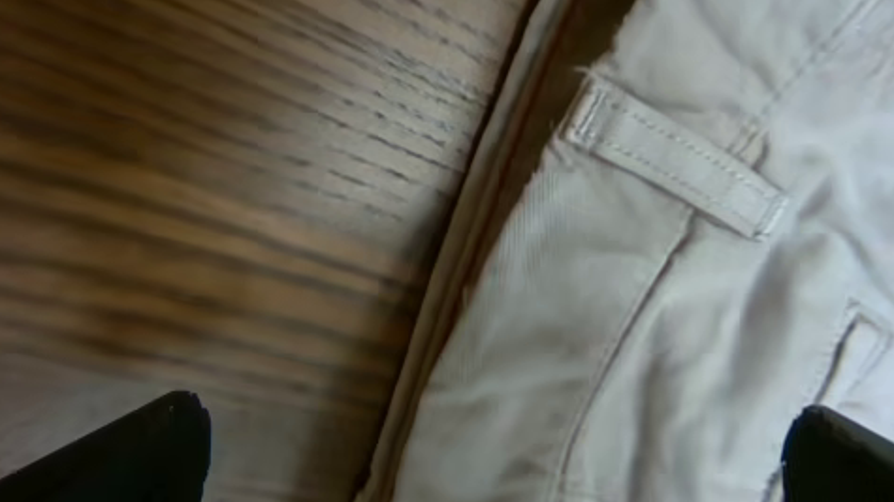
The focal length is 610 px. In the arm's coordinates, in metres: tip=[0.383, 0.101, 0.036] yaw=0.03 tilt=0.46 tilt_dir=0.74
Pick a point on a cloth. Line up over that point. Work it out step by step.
Cloth: at (802, 235)
Where the gripper would land: (435, 346)
Gap right in the picture ≈ 0.088 m
Gap up in the picture ≈ 0.020 m
Picture right, in the arm's axes = (cos(yaw), sin(yaw)) = (cos(0.03), sin(0.03)) = (1.000, 0.030)
Picture up, in the arm's axes = (-sin(yaw), cos(yaw)) = (-0.030, 1.000)
Move = gap right * picture right + gap up * picture up = 0.088 * (1.000, 0.030) + 0.020 * (-0.030, 1.000) = (0.087, 0.023) m
Goal = tip + move = (0.383, 0.101) + (0.087, 0.023) = (0.470, 0.124) m
Length of the move = sqrt(0.087^2 + 0.023^2) = 0.090 m
Lined up before moving (within 0.02 m)? 0.090 >= 0.02, so no
